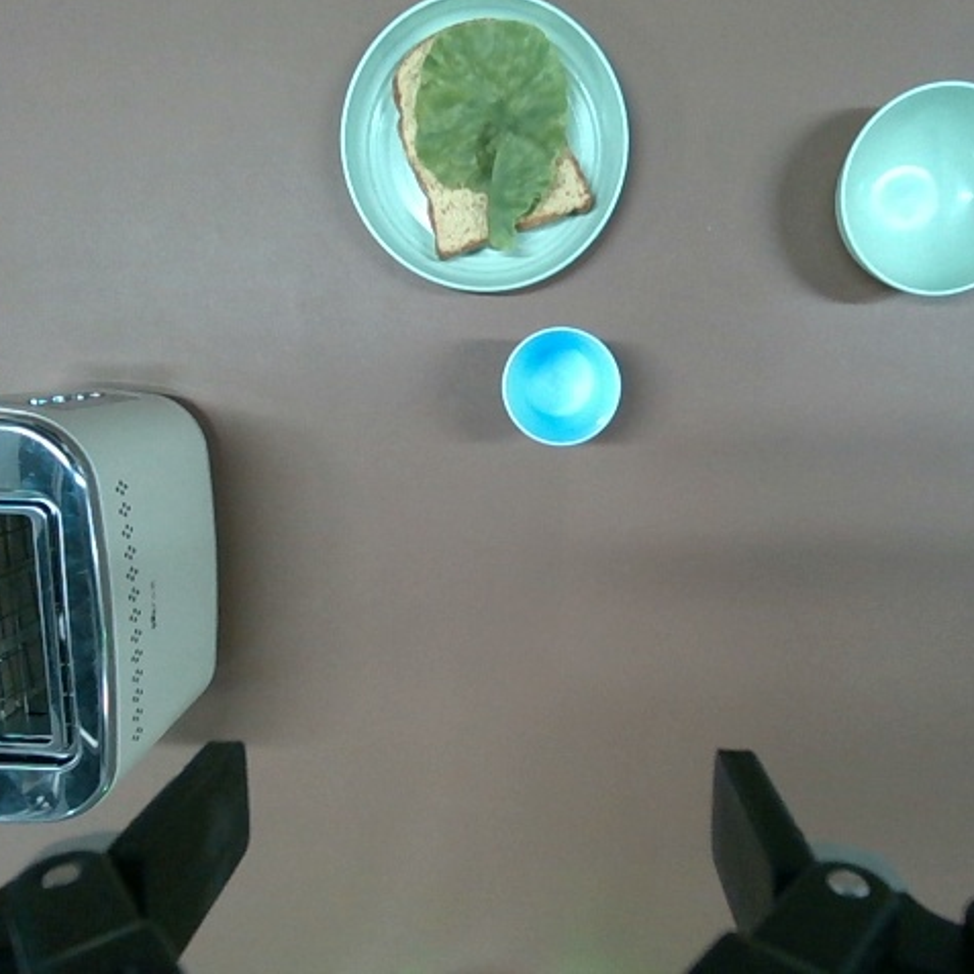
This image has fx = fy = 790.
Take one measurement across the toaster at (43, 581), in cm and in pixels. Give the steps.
Physical size ≈ 25.9 cm
Endpoints: (43, 395), (43, 819)
Apparent size = 819 - 395 = 424 px
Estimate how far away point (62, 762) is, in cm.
47.3
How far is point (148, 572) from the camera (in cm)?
49.7
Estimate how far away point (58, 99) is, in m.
0.564
